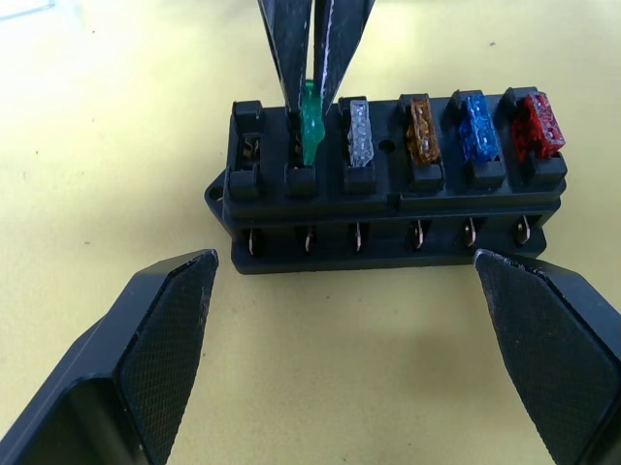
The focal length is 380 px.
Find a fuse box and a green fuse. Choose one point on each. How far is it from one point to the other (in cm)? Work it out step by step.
Fuse box: at (444, 181), depth ≈ 10.2 cm
Green fuse: at (313, 131), depth ≈ 9.4 cm
Gap across the image ≈ 3.7 cm
Depth gap = 10.2 - 9.4 = 0.8 cm
Distance = √(gap across the image² + depth gap²) = √(3.7² + 0.8²) = 3.8 cm
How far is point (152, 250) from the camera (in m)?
0.124
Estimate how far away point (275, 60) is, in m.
0.095
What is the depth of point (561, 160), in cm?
9.7
